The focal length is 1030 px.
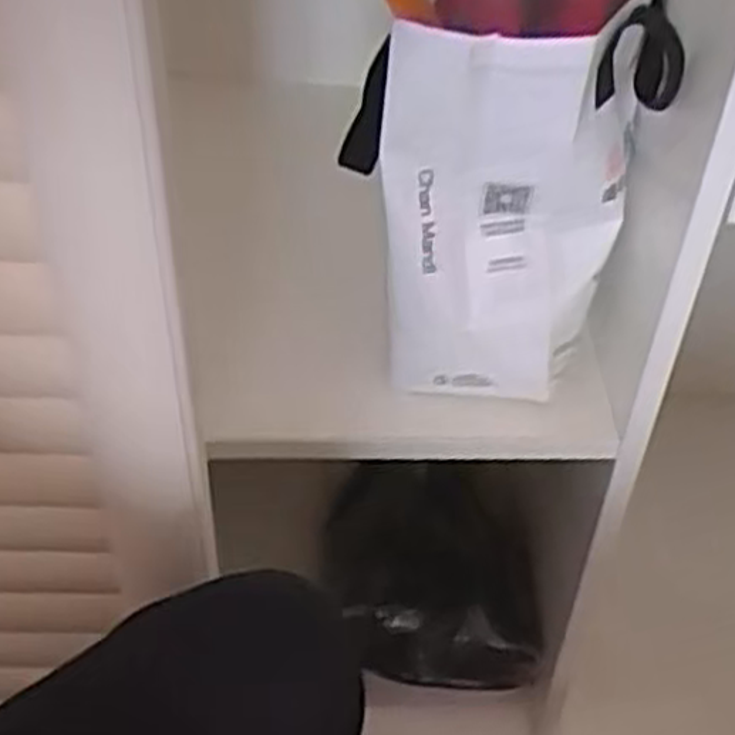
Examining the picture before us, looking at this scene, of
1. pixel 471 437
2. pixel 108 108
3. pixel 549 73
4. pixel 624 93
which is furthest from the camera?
pixel 471 437

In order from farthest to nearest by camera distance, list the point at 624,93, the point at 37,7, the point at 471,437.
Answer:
the point at 471,437 → the point at 624,93 → the point at 37,7

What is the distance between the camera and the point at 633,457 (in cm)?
69.1

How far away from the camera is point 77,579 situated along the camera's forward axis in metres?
0.64

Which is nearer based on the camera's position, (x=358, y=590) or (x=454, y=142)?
(x=454, y=142)

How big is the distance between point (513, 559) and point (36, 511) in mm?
508

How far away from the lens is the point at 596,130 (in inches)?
22.78

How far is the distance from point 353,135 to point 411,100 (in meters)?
0.10

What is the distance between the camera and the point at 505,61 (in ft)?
1.71

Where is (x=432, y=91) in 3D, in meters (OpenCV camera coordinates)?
(0.035, -0.144, 0.543)

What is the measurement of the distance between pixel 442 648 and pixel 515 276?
16.53 inches

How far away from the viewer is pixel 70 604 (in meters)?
0.66

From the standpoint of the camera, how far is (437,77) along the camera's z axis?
1.749 feet

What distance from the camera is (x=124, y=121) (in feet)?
1.41

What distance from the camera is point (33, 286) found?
482mm

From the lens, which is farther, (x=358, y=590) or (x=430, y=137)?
(x=358, y=590)

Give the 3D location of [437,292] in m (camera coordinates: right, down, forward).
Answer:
(0.044, -0.047, 0.646)

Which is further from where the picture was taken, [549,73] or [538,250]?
[538,250]

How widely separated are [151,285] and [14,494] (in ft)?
0.58

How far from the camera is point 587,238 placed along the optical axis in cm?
63.8

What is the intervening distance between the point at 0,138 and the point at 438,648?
2.106 feet

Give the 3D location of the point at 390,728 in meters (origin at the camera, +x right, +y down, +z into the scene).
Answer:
(0.022, 0.342, 0.968)

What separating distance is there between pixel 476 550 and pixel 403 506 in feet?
0.28
